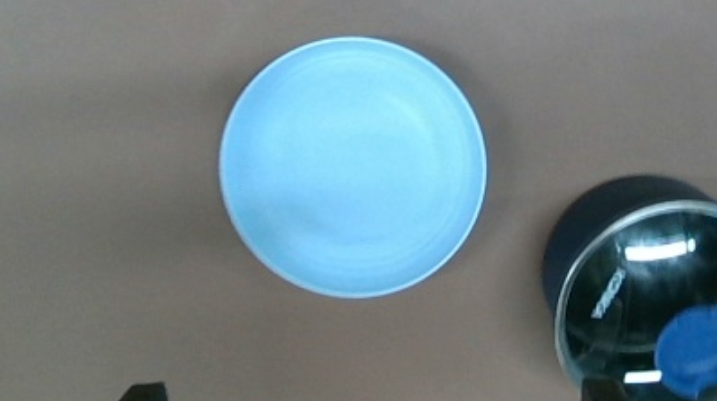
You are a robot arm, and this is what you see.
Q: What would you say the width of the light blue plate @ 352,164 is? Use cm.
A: around 20.0 cm
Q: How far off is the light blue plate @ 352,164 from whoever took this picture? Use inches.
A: around 21.6 in
